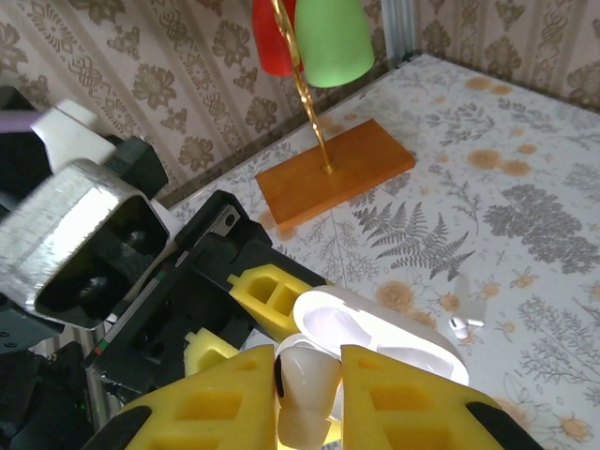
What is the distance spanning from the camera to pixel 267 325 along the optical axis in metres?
0.150

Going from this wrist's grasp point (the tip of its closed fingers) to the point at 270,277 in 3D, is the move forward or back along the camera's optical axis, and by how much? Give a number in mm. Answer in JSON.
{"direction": "forward", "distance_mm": 55}

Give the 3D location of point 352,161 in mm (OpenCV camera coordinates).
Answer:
(74, -92, 538)

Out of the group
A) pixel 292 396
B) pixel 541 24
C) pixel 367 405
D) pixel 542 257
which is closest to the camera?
pixel 367 405

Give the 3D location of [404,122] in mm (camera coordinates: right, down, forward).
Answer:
(164, -165, 588)

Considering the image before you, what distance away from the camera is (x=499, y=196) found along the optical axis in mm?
450

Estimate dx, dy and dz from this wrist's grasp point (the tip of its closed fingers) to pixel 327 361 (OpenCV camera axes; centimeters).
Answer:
(0.5, -0.3, -0.7)

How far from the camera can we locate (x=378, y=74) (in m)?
0.769

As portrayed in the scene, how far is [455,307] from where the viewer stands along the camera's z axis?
0.380 meters

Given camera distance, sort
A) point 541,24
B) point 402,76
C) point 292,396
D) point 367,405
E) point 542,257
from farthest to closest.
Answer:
1. point 402,76
2. point 541,24
3. point 542,257
4. point 292,396
5. point 367,405

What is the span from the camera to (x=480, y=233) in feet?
1.392

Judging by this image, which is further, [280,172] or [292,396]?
[280,172]

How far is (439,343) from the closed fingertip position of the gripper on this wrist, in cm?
4.5

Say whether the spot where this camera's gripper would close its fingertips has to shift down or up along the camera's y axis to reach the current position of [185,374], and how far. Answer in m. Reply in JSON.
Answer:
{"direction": "down", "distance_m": 0.019}

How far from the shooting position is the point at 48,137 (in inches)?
4.71

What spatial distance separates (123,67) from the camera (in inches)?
20.93

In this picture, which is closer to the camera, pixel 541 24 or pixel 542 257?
pixel 542 257

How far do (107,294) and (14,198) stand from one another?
0.302 feet

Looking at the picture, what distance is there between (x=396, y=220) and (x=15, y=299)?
42.5 centimetres

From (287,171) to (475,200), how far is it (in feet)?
0.882

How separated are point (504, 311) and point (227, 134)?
1.738ft

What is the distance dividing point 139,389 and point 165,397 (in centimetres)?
7.9

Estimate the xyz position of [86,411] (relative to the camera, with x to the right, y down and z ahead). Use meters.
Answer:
(-0.244, 0.210, 0.408)

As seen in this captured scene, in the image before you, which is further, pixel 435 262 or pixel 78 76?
pixel 78 76

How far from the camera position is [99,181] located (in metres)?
0.101

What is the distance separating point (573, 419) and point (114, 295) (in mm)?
359

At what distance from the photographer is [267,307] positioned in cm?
14.2
